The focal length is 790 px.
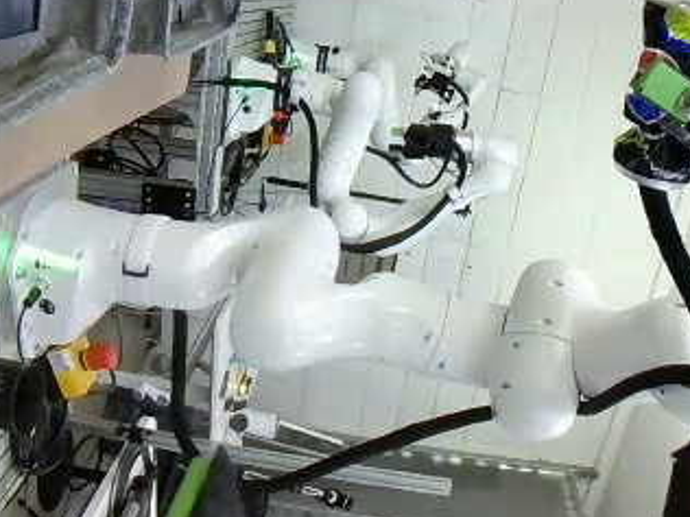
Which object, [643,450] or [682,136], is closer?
[682,136]

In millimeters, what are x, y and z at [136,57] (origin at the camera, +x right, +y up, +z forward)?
(-240, 228, 866)

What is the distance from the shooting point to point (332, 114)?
1.960 metres

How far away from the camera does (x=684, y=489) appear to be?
0.400ft

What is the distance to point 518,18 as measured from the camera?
3.391 meters

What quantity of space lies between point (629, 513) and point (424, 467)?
3.808 feet

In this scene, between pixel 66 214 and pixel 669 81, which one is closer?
pixel 669 81

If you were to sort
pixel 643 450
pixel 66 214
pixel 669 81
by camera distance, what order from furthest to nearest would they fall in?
pixel 643 450 > pixel 66 214 > pixel 669 81

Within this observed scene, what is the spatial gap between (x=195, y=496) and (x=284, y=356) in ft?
2.530

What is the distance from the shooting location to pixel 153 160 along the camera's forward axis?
231.3 centimetres

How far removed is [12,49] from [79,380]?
0.608m

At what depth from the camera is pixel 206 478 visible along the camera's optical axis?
125 millimetres

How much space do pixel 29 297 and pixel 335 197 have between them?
3.674 ft

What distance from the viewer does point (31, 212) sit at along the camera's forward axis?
0.929m

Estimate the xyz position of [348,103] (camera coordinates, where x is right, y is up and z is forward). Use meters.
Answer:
(0.005, 0.378, 1.909)

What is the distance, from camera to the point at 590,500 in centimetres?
423.6

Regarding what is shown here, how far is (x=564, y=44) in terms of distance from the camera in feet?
11.180

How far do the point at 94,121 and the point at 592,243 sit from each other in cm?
329.1

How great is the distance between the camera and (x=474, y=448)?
4.314 metres

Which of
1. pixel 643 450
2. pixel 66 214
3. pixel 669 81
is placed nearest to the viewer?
pixel 669 81

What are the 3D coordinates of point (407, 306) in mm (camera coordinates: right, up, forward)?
(71, -55, 900)

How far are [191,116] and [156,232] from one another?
3.822 ft
